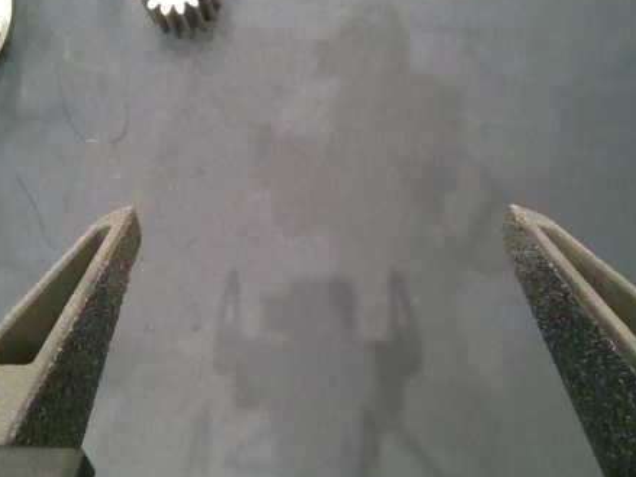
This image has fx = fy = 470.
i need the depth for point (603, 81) about 0.327 m
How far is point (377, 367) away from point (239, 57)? about 0.226 m
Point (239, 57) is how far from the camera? about 0.317 m
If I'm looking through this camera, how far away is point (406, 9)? about 0.324 m
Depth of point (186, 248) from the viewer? about 0.308 m
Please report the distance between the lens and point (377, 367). about 0.309 m
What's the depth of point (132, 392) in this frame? about 0.300 m
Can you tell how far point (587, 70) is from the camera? about 0.327 m
